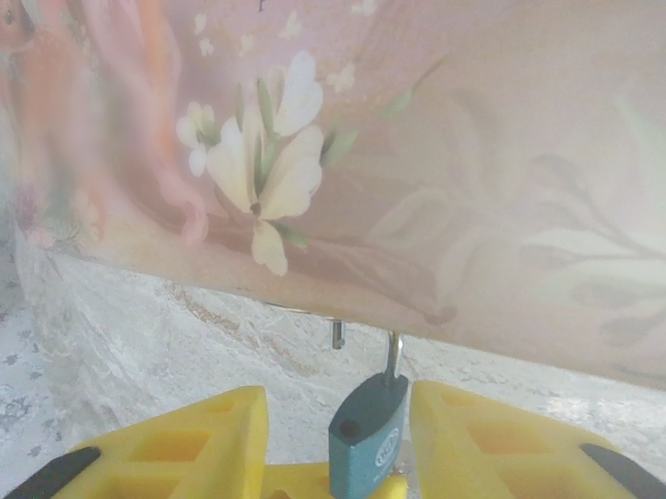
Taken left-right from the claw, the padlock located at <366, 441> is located 6 mm right.
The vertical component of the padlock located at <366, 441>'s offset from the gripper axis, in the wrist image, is 4 mm down.
